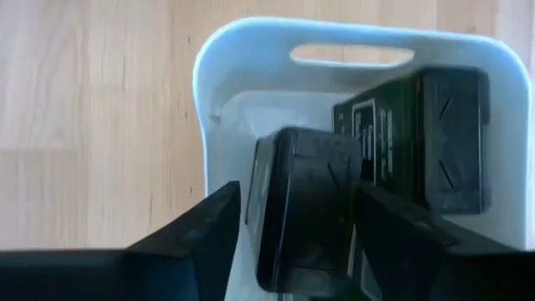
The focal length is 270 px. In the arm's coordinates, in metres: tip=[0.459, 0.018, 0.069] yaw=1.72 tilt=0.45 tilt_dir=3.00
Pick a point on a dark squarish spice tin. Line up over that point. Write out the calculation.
Dark squarish spice tin: at (305, 201)
Going straight down, the gripper lands at: (293, 197)
Gap right in the image ≈ 0.001 m
Gap up in the image ≈ 0.001 m
Image right, in the arm's axes = (cos(yaw), sin(yaw)) = (cos(1.72), sin(1.72)) = (-0.149, 0.989)
Image up, in the arm's axes = (-sin(yaw), cos(yaw)) = (-0.989, -0.149)
Move = gap right × image right + gap up × image up = 0.001 × (-0.149, 0.989) + 0.001 × (-0.989, -0.149) = (-0.001, 0.001) m
Target = tip + move = (0.459, 0.018) + (-0.001, 0.001) = (0.458, 0.019) m
Distance to move = √((-0.001)² + 0.001²) = 0.001 m
Lined up before moving (within 0.02 m)? 0.001 < 0.02, so yes
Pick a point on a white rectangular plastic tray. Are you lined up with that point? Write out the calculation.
White rectangular plastic tray: at (219, 58)
Going straight down, the gripper lands at: (293, 197)
Gap right in the image ≈ -0.029 m
Gap up in the image ≈ 0.055 m
Image right, in the arm's axes = (cos(yaw), sin(yaw)) = (cos(1.72), sin(1.72)) = (-0.149, 0.989)
Image up, in the arm's axes = (-sin(yaw), cos(yaw)) = (-0.989, -0.149)
Move = gap right × image right + gap up × image up = -0.029 × (-0.149, 0.989) + 0.055 × (-0.989, -0.149) = (-0.050, -0.037) m
Target = tip + move = (0.459, 0.018) + (-0.050, -0.037) = (0.409, -0.019) m
Distance to move = √((-0.050)² + (-0.037)²) = 0.062 m
Lined up (within 0.02 m)? 0.062 ≥ 0.02, so no
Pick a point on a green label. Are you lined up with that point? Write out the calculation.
Green label: at (403, 138)
Going straight down, the gripper lands at: (293, 197)
Gap right in the image ≈ 0.046 m
Gap up in the image ≈ 0.024 m
Image right, in the arm's axes = (cos(yaw), sin(yaw)) = (cos(1.72), sin(1.72)) = (-0.149, 0.989)
Image up, in the arm's axes = (-sin(yaw), cos(yaw)) = (-0.989, -0.149)
Move = gap right × image right + gap up × image up = 0.046 × (-0.149, 0.989) + 0.024 × (-0.989, -0.149) = (-0.031, 0.042) m
Target = tip + move = (0.459, 0.018) + (-0.031, 0.042) = (0.428, 0.060) m
Distance to move = √((-0.031)² + 0.042²) = 0.052 m
Lined up (within 0.02 m)? 0.052 ≥ 0.02, so no
